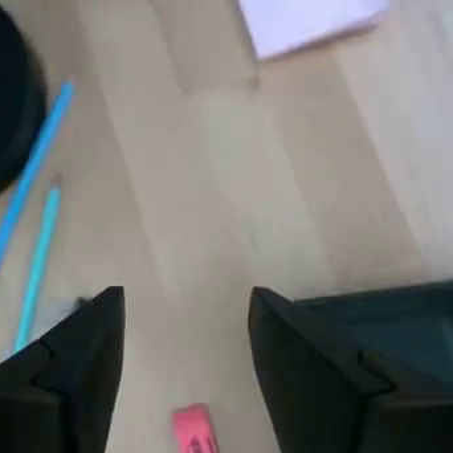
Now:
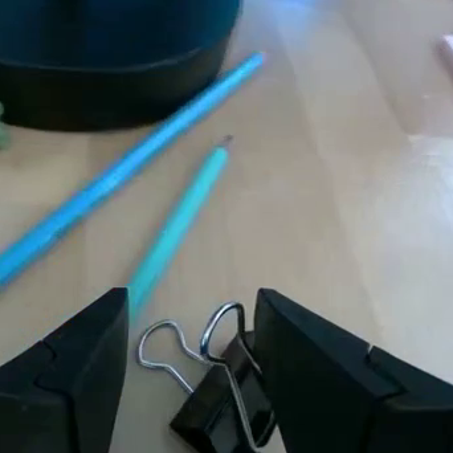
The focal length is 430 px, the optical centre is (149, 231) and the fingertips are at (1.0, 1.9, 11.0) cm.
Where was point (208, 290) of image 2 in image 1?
[68, 290]
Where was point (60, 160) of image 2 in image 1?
out of view
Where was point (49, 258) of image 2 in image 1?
out of view
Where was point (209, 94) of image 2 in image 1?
[42, 139]
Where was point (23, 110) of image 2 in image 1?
out of view
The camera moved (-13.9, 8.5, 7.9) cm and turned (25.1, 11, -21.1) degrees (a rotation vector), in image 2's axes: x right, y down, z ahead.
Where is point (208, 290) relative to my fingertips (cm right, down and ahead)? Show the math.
Match in image 1: (68, 290)
Lens distortion: small
Corrected for the turn = (68, 290) rotated by (-25.1, -11, 21.1) degrees = (-103, 454)
Shift in x = -103 - 208 = -311 px
Pixels from centre = -103 - 149 = -252 px
Depth = (focal length * move right - pixels from centre * move ahead) / shift = (430 * (-13.9) - (-252) * 7.9) / (-311) = (-5977 - (-1990.8)) / (-311) = -3986.2 / (-311) = 12.8 cm
Right of the camera = (x - centre x) * depth / focal length = (208 - 149) * 12.8 / 430 = 1.8 cm
Down from the camera = (y - centre y) * depth / focal length = (290 - 231) * 12.8 / 430 = 1.8 cm
From the fingertips = (right, down, depth) - fingertips = (1.8, 1.8, 12.8) - (1.0, 1.9, 11.0) = (0.8, -0.1, 1.8) cm
Is that point where the fingertips would close? no
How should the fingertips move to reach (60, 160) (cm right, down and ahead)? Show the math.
Match in image 1: out of view, so can't triangulate
Depth by eye: about 14.9 cm
Right of the camera = (x - centre x) * depth / focal length = (60 - 149) * 14.9 / 430 = -3.1 cm
Down from the camera = (y - centre y) * depth / focal length = (160 - 231) * 14.9 / 430 = -2.5 cm
From the fingertips = (right, down, depth) - fingertips = (-3.1, -2.5, 14.9) - (1.0, 1.9, 11.0) = (-4.1, -4.4, 3.9) cm
Is that point where the fingertips would close? no
